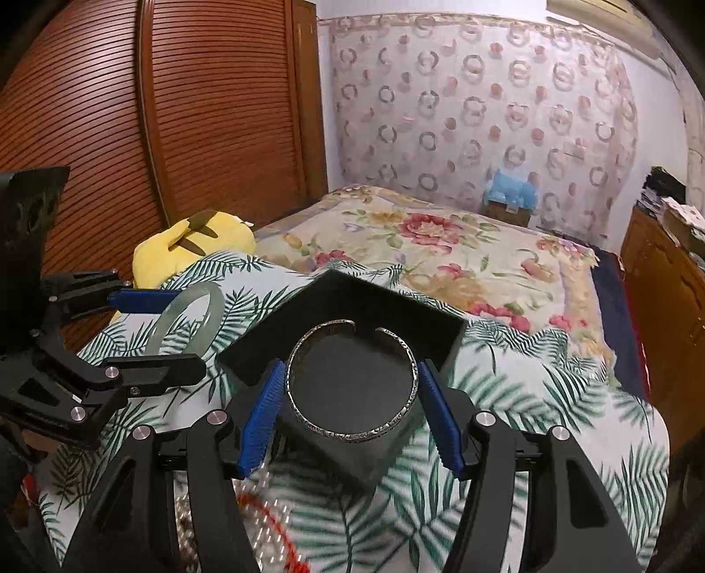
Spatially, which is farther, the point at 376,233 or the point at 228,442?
the point at 376,233

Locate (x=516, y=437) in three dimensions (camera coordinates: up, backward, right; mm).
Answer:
(-45, -67, 53)

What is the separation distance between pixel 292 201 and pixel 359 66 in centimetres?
138.3

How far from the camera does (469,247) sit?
95.0 centimetres

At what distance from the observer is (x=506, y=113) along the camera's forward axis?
127.9cm

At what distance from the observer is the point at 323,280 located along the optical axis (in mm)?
236

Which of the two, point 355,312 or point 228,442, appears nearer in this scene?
point 228,442

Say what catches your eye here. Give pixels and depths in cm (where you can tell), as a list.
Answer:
- bangle [174, 313]
- red cord [288, 546]
- floral bedspread [441, 247]: 95.3 cm
- silver cuff bracelet [353, 434]
- box [353, 304]: 23.9 cm
- wooden slatted door [132, 110]

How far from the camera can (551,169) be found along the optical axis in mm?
1318

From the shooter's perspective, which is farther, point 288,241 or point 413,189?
point 413,189

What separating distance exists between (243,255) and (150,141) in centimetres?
65.7

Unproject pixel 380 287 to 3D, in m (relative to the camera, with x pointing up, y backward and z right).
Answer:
(0.008, -0.216, 0.023)

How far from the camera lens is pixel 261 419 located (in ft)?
0.269

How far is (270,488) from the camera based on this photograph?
146 millimetres

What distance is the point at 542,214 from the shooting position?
151.6 centimetres

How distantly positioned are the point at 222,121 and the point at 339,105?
1.439 meters

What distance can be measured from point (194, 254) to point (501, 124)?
1920mm

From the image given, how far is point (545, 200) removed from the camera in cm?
145.6
